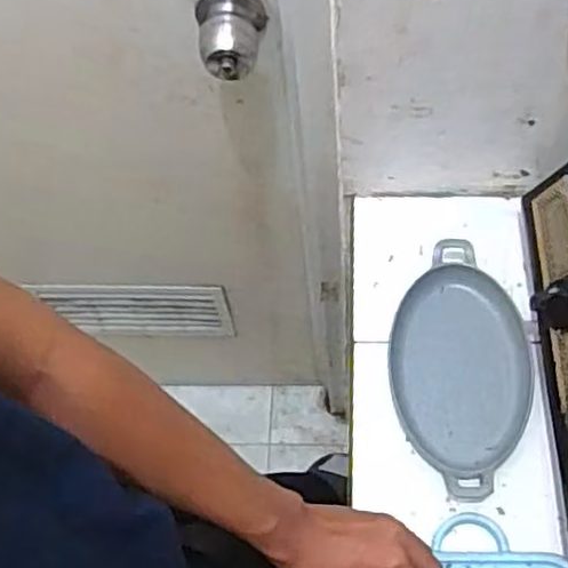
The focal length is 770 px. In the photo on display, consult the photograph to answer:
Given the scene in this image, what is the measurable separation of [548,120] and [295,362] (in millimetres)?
889

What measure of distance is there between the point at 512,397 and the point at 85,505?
1.546 feet

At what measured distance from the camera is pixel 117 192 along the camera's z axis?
0.98 metres

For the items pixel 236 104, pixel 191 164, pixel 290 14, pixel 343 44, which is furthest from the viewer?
pixel 191 164

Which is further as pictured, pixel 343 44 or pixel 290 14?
pixel 290 14

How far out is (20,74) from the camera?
81.8 cm

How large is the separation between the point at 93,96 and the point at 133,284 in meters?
0.41

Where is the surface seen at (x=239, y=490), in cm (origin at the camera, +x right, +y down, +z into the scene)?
(-2.9, 14.1, 51.8)

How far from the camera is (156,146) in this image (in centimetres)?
91.2

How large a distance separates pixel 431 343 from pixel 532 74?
0.26 m

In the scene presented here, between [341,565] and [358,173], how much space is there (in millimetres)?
412

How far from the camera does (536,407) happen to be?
71.7 centimetres

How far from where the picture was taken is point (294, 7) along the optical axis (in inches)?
28.99

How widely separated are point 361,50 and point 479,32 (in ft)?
0.32

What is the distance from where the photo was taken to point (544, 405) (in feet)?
2.35

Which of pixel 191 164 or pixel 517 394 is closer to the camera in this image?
pixel 517 394

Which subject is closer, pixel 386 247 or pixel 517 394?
pixel 517 394

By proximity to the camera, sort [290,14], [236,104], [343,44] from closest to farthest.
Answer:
[343,44]
[290,14]
[236,104]

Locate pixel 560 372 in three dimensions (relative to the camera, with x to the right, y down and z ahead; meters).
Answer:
(0.249, 0.079, 0.664)

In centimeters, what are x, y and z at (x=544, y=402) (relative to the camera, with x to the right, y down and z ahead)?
(25.3, 11.5, 71.6)

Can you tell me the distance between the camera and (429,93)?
700mm

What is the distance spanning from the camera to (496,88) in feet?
2.25

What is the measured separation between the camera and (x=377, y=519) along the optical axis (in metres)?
0.58
